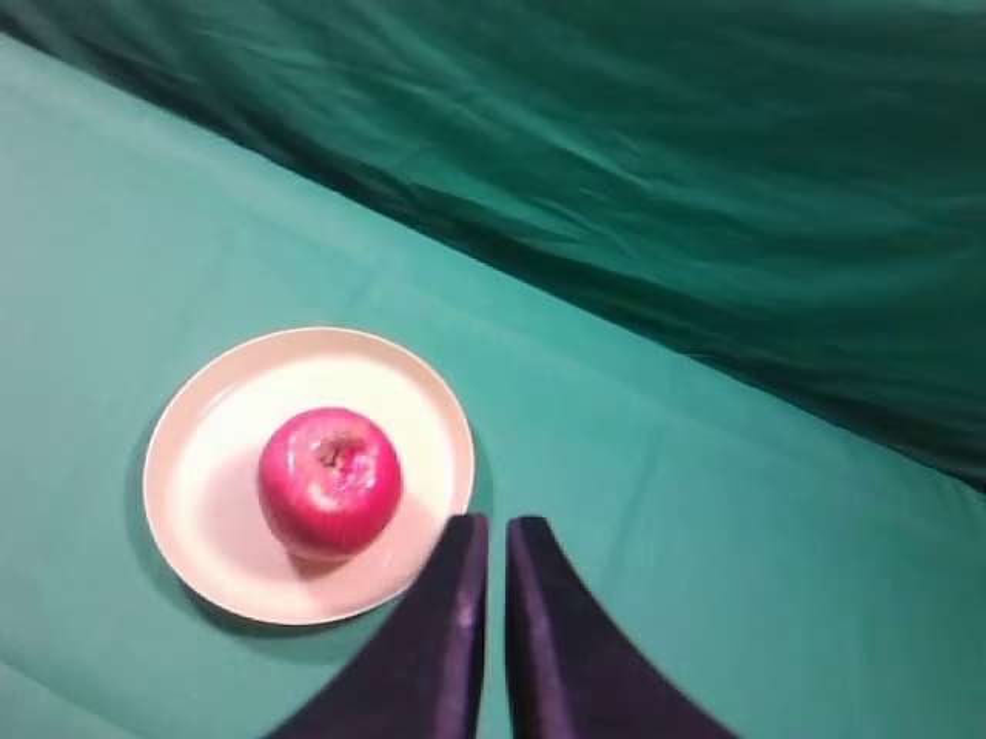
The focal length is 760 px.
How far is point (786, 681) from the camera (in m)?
0.434
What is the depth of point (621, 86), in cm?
44.8
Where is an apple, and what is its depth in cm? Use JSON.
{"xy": [330, 465], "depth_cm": 38.8}
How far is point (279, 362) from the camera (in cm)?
49.0
